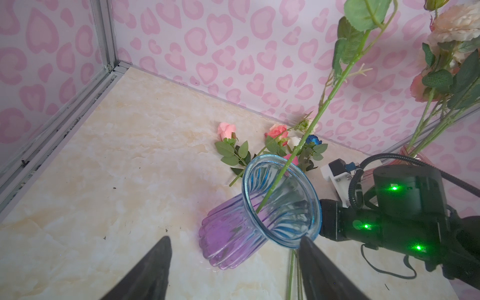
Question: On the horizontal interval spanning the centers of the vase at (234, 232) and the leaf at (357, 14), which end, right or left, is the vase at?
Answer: Left.

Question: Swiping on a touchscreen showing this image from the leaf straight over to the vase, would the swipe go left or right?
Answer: Left.

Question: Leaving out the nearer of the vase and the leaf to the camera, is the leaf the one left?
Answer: No.

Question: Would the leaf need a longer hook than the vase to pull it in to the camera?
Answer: No.

